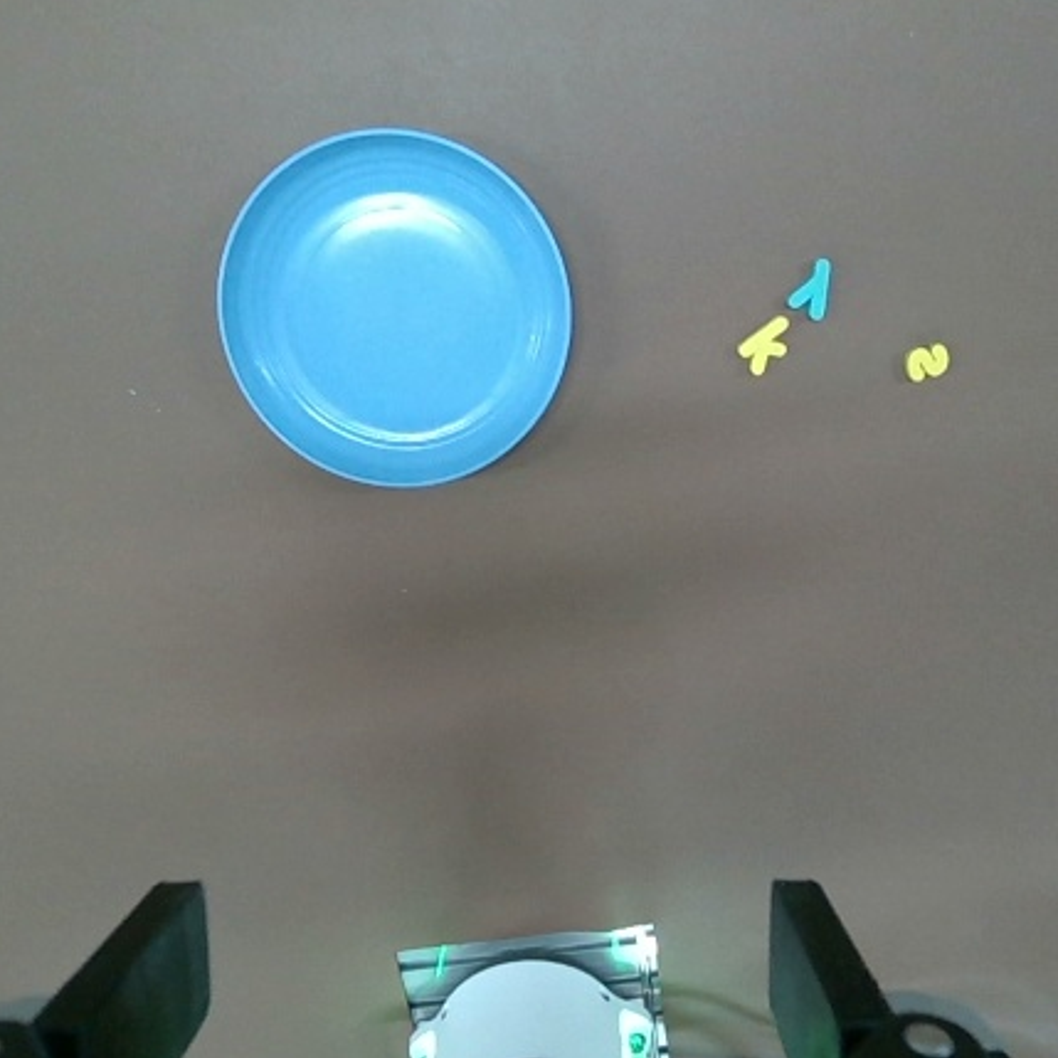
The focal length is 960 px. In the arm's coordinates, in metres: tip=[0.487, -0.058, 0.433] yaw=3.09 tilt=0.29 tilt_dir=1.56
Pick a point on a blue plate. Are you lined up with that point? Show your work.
Blue plate: at (393, 302)
Where the gripper would land: (524, 383)
Error right in the image ≈ -0.075 m
Error up in the image ≈ 0.047 m
Image right, in the arm's axes = (cos(yaw), sin(yaw)) = (cos(3.09), sin(3.09)) = (-0.999, 0.052)
Image up, in the arm's axes = (-sin(yaw), cos(yaw)) = (-0.052, -0.999)
Move = error right · image right + error up · image up = -0.075 · (-0.999, 0.052) + 0.047 · (-0.052, -0.999) = (0.072, -0.051) m
Target = tip + move = (0.487, -0.058) + (0.072, -0.051) = (0.559, -0.109) m
Length of the move = √(0.072² + (-0.051)²) = 0.088 m
Lined up (within 0.02 m)? 0.088 ≥ 0.02, so no
